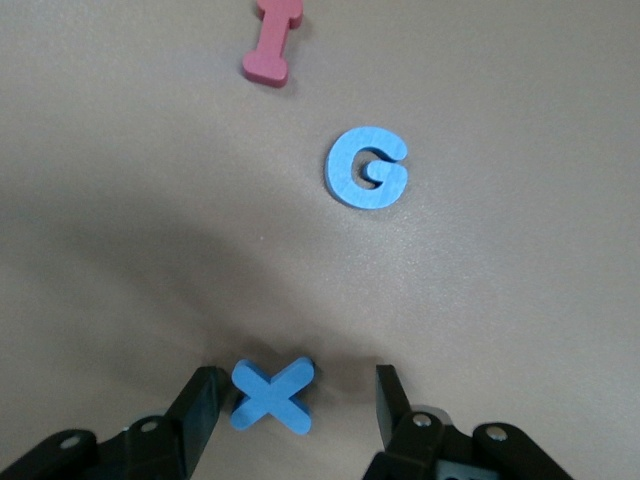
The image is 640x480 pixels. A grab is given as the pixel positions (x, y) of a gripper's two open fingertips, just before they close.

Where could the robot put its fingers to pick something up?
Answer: [[295, 168], [429, 171]]

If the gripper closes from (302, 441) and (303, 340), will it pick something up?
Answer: Yes

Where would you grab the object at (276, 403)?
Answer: [[203, 392], [339, 390]]

